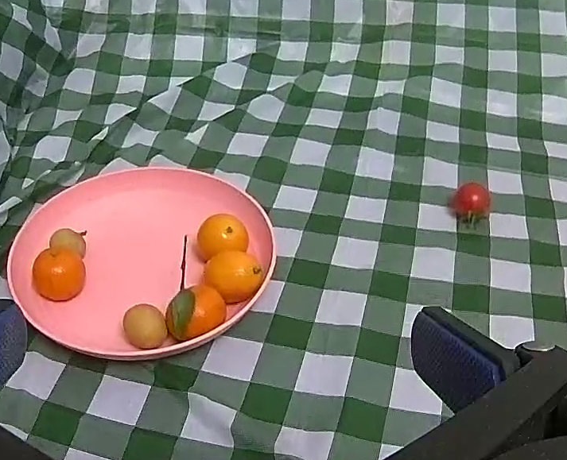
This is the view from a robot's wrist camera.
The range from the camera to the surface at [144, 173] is 501 mm.
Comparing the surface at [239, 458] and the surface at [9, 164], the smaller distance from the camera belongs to the surface at [239, 458].
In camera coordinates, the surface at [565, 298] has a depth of 416 mm.
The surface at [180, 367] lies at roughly 381 mm from the camera.
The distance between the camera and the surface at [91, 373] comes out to 373 mm.
